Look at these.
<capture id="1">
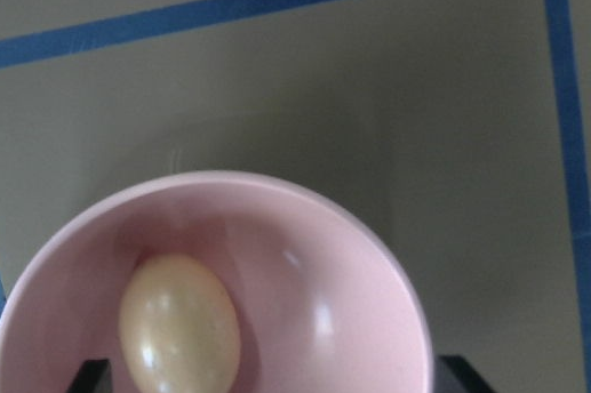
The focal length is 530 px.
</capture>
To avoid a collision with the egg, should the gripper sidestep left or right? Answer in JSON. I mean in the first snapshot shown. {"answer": "right"}
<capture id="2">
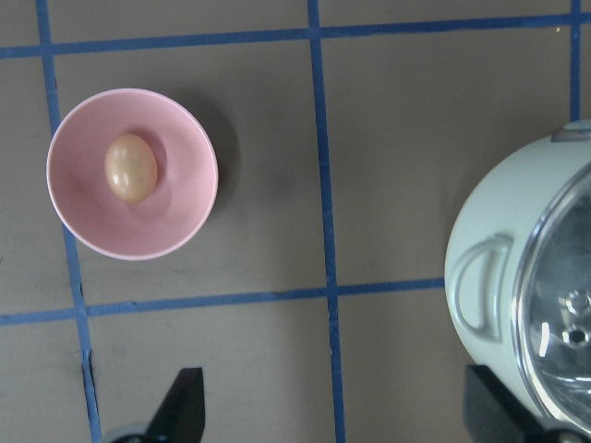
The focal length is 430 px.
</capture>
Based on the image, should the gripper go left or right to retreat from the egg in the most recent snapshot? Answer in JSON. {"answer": "right"}
